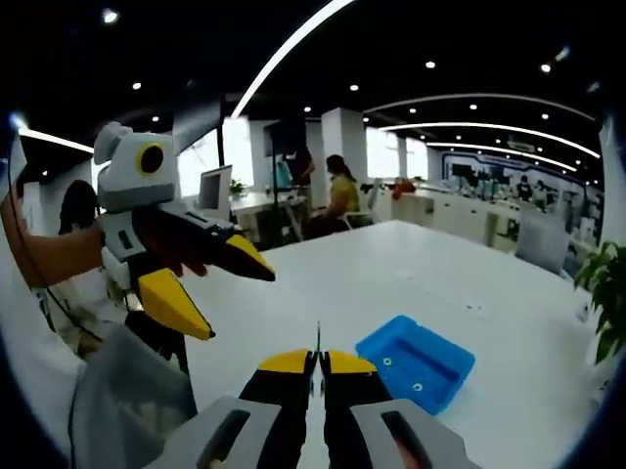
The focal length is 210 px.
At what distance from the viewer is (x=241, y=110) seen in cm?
326.7

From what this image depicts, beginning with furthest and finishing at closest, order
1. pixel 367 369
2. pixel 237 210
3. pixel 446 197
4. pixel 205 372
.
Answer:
pixel 446 197 → pixel 237 210 → pixel 205 372 → pixel 367 369

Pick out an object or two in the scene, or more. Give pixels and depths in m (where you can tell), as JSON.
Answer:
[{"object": "blue container", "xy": [417, 362], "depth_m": 0.285}, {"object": "tweezers", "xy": [318, 337]}]

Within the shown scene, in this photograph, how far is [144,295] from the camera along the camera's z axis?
3.13 inches

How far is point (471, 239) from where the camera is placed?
6.679ft

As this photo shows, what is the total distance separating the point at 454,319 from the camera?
36.9cm

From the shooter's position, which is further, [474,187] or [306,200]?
[474,187]

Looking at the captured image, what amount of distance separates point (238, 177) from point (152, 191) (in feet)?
15.456

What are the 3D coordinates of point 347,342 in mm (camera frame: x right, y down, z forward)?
(60, 174, 358)

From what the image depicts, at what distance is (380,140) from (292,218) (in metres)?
4.313

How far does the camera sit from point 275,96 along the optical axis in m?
3.135

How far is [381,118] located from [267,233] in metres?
3.980

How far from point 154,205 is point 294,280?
47.2cm

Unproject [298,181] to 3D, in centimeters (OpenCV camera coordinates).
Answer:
(-21.7, -88.4, 257.8)

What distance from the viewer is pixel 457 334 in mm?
326

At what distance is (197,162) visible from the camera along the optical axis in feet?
11.649

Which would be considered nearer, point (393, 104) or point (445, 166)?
point (393, 104)

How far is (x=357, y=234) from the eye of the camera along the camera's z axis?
950 millimetres
